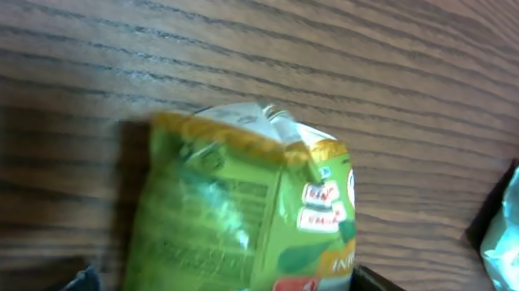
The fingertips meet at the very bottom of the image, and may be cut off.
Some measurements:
<question>Work out whether, in its camera frame, the gripper shifts up or down to point straight at the packet at pixel (242, 245).</question>
<answer>up</answer>
<question>How big is the sideways gap from the hand to the packet at pixel (242, 245), and which way, in inches?</question>
<answer>right by 0.2in</answer>
